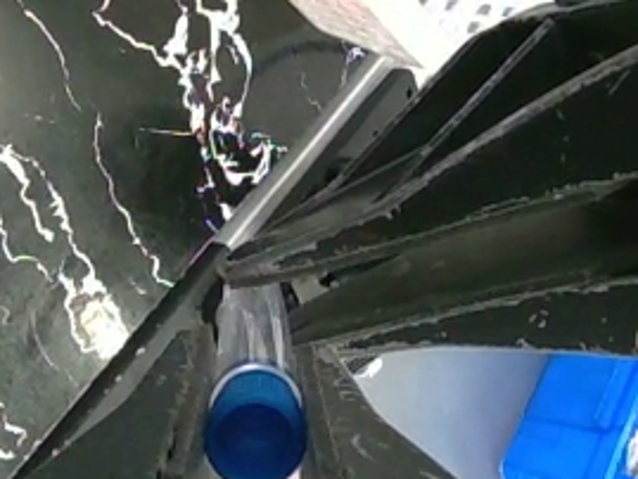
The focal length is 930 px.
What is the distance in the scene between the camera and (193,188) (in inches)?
16.18

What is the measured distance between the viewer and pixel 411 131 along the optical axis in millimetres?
194

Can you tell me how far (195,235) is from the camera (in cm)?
41.7

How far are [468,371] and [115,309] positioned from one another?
35.2cm

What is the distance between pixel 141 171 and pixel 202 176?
3.9cm

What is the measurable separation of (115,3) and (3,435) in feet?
0.564

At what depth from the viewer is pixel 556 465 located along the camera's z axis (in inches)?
28.50

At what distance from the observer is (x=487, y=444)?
0.721 m

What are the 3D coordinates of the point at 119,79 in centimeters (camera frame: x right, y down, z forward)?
(-8.0, -6.4, 36.7)

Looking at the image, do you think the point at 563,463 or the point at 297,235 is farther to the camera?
the point at 563,463

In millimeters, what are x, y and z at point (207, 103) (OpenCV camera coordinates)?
(-50, -61, 410)

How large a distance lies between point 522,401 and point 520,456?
0.153ft

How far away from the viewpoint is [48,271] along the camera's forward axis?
352mm

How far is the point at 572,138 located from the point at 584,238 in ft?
0.094

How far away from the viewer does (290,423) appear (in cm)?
11.9

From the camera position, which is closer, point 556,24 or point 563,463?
point 556,24

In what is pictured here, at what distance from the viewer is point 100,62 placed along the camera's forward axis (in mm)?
357

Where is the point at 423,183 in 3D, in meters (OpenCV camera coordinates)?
(0.017, -0.009, 0.157)

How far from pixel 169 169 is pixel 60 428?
0.117 metres

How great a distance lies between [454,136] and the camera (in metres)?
0.176
